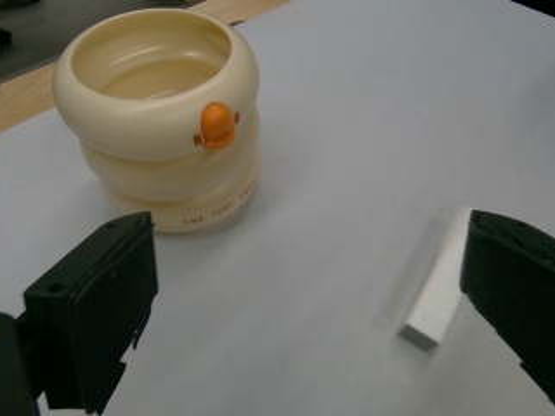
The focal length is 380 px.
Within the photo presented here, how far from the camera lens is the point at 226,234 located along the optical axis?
24.1cm

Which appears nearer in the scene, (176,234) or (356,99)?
(176,234)

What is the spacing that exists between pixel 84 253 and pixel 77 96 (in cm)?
12.3

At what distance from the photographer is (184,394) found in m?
0.186

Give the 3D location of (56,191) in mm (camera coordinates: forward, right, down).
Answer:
(255, -153, -11)

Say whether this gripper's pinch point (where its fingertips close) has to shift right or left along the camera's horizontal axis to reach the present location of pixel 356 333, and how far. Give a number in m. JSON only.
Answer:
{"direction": "right", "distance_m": 0.036}

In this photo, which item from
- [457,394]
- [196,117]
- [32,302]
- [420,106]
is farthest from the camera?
[420,106]

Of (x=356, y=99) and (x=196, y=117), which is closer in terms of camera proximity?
(x=196, y=117)

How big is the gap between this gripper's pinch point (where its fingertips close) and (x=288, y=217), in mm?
136

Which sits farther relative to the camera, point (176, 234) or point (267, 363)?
point (176, 234)

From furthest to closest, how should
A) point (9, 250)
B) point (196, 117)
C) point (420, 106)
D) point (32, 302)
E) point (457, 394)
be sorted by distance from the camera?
point (420, 106) → point (9, 250) → point (457, 394) → point (196, 117) → point (32, 302)

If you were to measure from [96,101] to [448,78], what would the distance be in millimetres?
305

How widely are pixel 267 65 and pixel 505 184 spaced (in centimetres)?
22.1

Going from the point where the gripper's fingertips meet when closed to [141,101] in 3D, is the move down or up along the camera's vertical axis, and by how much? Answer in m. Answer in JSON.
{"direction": "up", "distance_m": 0.055}

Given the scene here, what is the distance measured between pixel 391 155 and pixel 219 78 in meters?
0.161

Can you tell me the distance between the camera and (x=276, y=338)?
204mm

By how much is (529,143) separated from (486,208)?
0.281 ft

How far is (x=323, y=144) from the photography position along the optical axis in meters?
0.291

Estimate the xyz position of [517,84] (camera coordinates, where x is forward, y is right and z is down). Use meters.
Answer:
(0.343, 0.217, -0.112)

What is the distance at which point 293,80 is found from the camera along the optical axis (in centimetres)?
33.6

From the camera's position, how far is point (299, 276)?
226 millimetres

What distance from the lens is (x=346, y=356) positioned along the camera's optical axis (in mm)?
200

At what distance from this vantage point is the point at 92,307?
6.6cm

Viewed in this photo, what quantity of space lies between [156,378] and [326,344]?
0.295ft

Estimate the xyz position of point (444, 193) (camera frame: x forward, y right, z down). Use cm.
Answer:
(26.7, 11.8, -1.0)

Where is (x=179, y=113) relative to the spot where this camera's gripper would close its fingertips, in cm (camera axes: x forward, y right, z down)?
(5.3, -5.1, -5.0)

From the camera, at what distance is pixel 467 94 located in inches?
13.10
